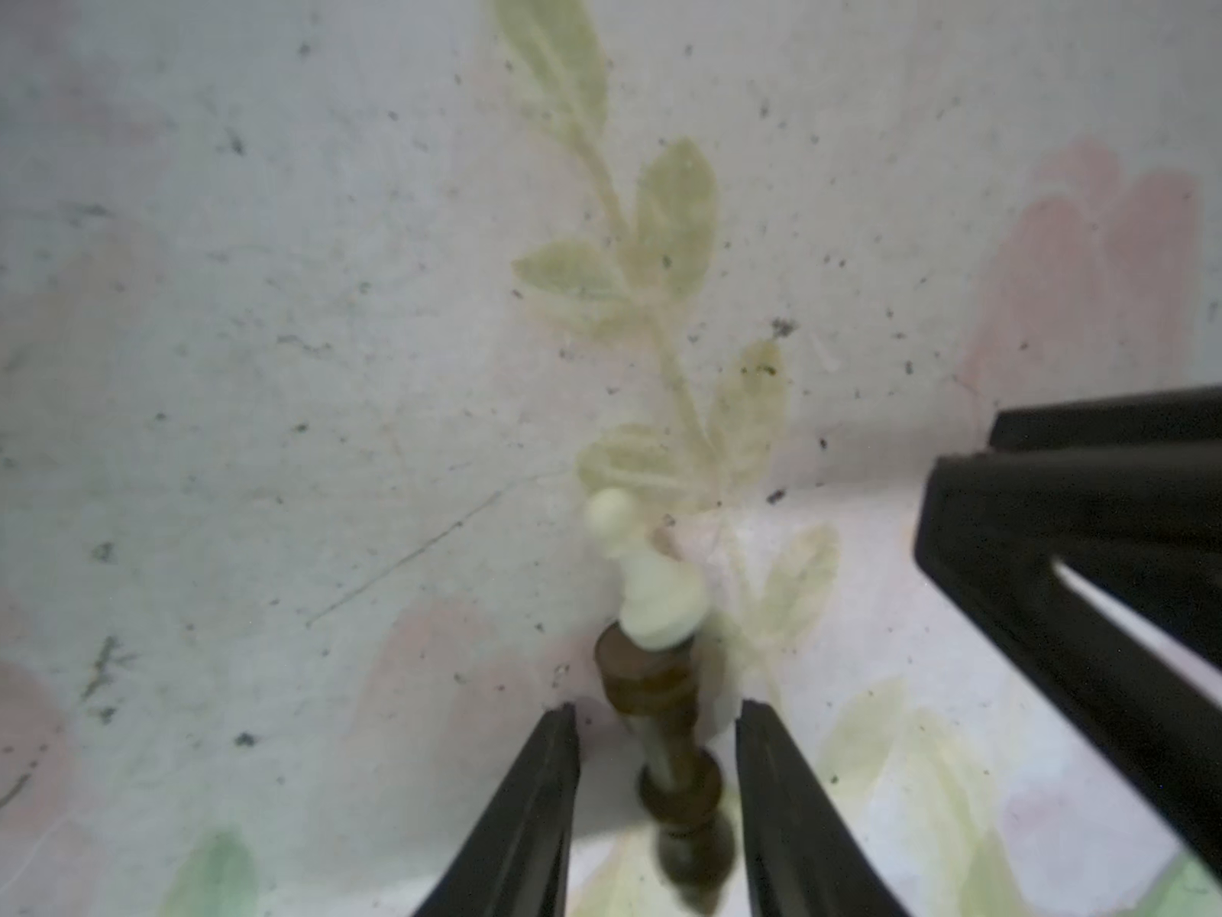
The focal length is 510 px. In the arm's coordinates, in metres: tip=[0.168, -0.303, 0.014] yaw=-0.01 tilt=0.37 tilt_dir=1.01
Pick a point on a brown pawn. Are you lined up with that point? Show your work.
Brown pawn: pixel (650, 682)
Going straight down, the gripper lands at: (659, 738)
Gap right in the picture ≈ -0.003 m
Gap up in the picture ≈ 0.015 m
Picture right, in the arm's axes = (cos(yaw), sin(yaw)) = (cos(-0.01), sin(-0.01)) = (1.000, -0.010)
Picture up, in the arm's axes = (-sin(yaw), cos(yaw)) = (0.010, 1.000)
Move = gap right * picture right + gap up * picture up = -0.003 * (1.000, -0.010) + 0.015 * (0.010, 1.000) = (-0.003, 0.015) m
New position = tip + move = (0.168, -0.303) + (-0.003, 0.015) = (0.165, -0.288) m
Distance to move = sqrt((-0.003)^2 + 0.015^2) = 0.015 m
Lined up (within 0.02 m)? 0.015 < 0.02, so yes
